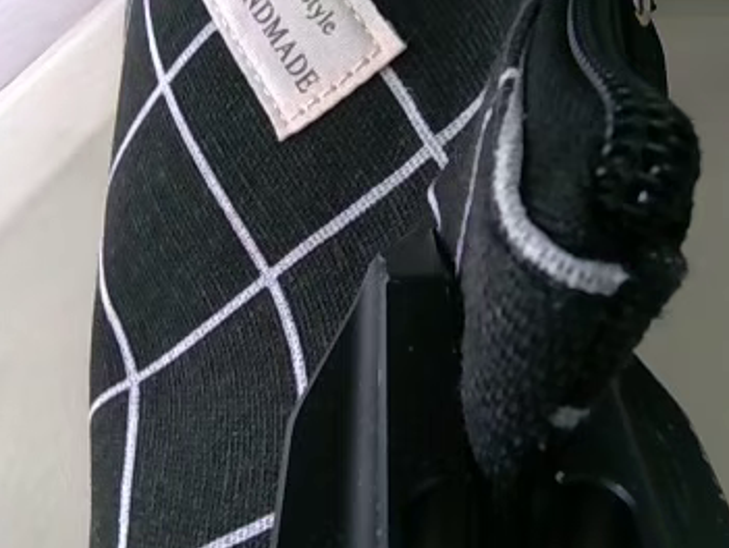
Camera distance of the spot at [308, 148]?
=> 13.3 centimetres.
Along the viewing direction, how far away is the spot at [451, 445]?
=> 6.1 centimetres.
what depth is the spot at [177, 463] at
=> 14.1 centimetres.
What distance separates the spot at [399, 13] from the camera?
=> 12.2 centimetres.
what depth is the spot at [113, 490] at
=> 14.9 centimetres.
